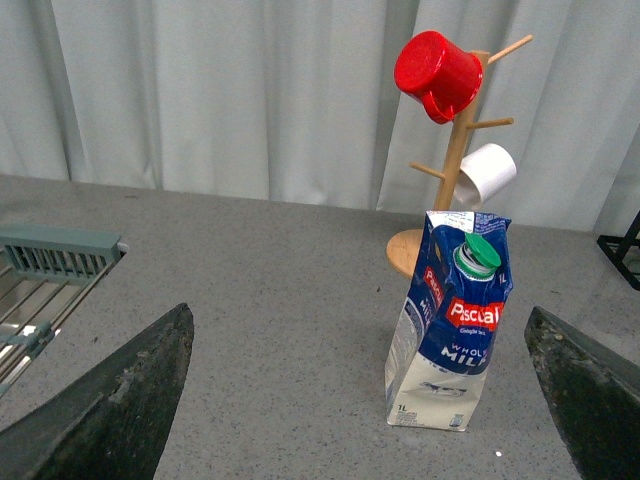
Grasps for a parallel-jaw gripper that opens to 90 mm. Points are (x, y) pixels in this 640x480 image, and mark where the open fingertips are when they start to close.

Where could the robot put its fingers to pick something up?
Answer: [[409, 267], [522, 279]]

